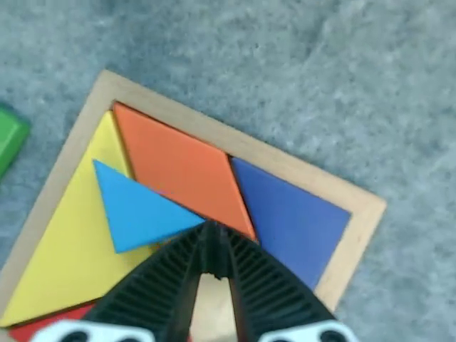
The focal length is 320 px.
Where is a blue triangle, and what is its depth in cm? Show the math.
Pixel: (143, 217)
Endpoints: (116, 250), (149, 189)
Size in the image = sqrt((149 - 116)^2 + (250 - 189)^2) = 69 px
Physical size ≈ 2.6 cm
Distance = focal length * physical size / size in the image = 320 * 2.6 / 69 = 12.1 cm
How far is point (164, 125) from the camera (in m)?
0.127
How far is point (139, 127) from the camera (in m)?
0.127
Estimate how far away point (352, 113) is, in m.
0.127
